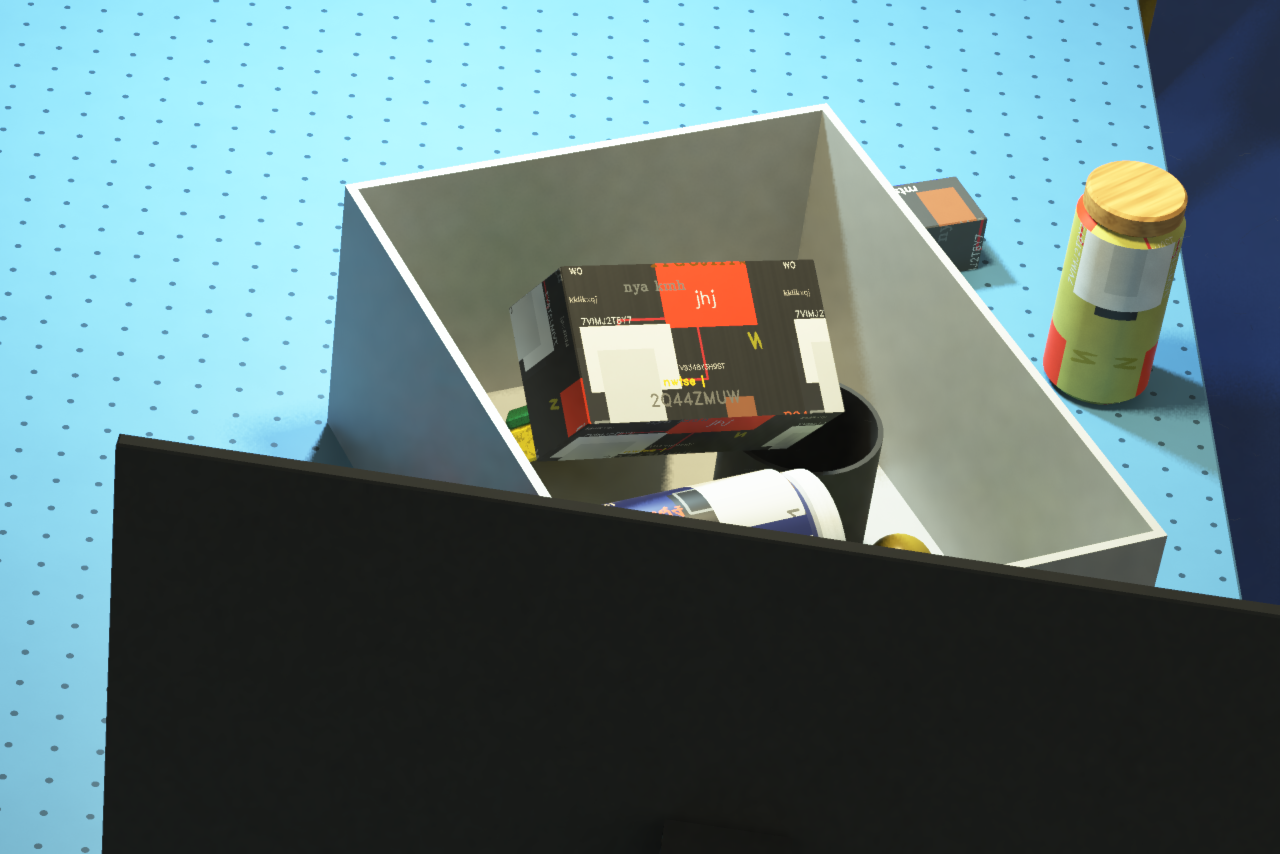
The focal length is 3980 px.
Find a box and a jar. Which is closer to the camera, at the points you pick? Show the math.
Box: pixel (675, 358), depth ≈ 209.5 cm
Jar: pixel (1115, 282), depth ≈ 234.1 cm
Comparison: 209.5 < 234.1
Answer: box
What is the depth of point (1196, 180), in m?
3.71
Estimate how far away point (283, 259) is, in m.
2.43
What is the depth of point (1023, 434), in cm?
216.2
